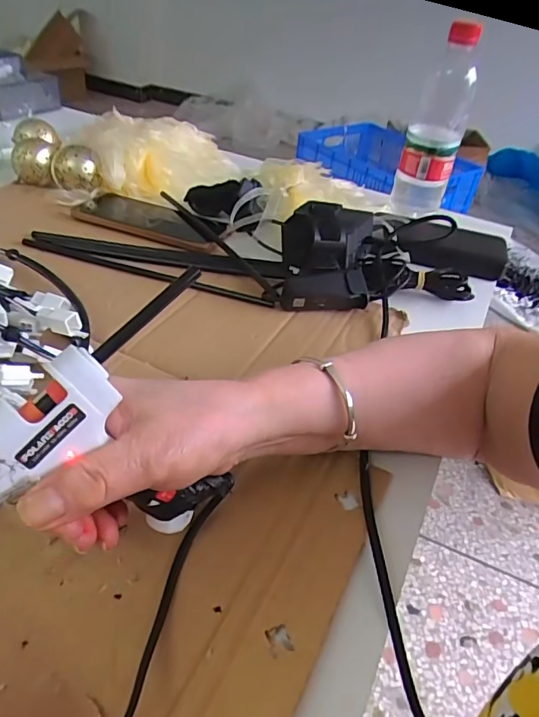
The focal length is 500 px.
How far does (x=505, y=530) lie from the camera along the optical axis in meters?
1.213

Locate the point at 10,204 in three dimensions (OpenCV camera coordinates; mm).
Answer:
(-300, -179, 575)

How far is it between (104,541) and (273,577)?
9.2cm

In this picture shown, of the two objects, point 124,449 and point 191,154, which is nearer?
point 124,449

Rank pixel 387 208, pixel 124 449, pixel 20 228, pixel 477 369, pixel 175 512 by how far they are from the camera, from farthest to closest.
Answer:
pixel 387 208
pixel 20 228
pixel 477 369
pixel 175 512
pixel 124 449

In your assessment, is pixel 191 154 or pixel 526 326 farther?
pixel 526 326

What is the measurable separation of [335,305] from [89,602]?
31.0cm

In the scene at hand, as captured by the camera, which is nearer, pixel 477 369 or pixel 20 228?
pixel 477 369

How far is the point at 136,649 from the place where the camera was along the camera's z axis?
9.21 inches

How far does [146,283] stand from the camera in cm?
47.7

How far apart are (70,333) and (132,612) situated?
200 millimetres

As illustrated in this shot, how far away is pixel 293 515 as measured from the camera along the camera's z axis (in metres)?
0.300

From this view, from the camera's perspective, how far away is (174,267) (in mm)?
497

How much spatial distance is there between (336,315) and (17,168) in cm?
45.4

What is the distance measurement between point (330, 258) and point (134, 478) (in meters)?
0.308

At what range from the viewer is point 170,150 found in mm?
643

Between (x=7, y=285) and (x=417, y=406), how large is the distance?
0.366 meters

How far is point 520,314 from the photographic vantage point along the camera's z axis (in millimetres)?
1977

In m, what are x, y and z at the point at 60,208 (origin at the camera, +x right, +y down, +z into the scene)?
(-0.243, -0.175, 0.579)

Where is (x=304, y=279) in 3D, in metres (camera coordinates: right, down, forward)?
(0.032, -0.072, 0.450)

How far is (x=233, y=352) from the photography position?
411 mm

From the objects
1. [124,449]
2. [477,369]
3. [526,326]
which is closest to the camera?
[124,449]

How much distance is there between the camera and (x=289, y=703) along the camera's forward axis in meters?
0.221
